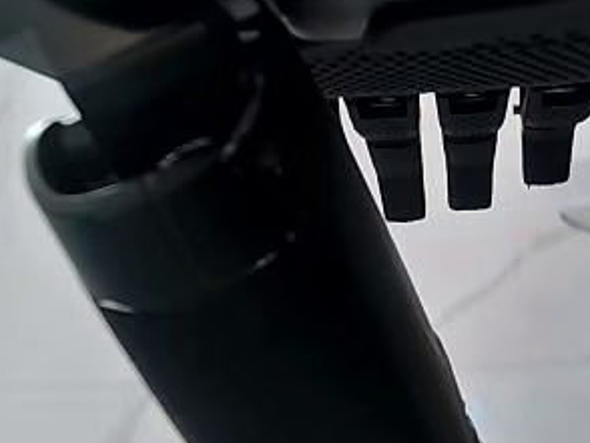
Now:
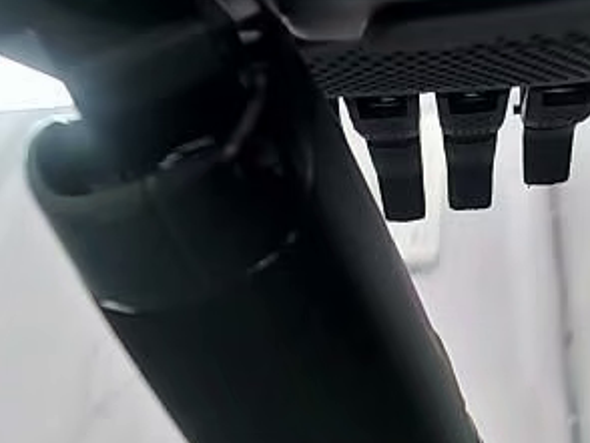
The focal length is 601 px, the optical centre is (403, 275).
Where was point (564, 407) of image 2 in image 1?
out of view
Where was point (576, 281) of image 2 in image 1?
out of view
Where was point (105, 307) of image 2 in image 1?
on the gripper
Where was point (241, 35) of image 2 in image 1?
on the gripper
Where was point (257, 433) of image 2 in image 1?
on the gripper
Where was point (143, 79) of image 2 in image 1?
on the gripper
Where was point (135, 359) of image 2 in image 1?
on the gripper
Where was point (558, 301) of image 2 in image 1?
out of view
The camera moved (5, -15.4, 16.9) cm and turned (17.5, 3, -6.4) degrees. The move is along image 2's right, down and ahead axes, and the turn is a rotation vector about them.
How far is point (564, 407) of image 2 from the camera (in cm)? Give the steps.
In image 1: out of view, so can't triangulate
Depth by eye ~ 62.1 cm
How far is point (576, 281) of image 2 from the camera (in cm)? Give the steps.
In image 1: out of view, so can't triangulate
Depth by eye ~ 65.7 cm
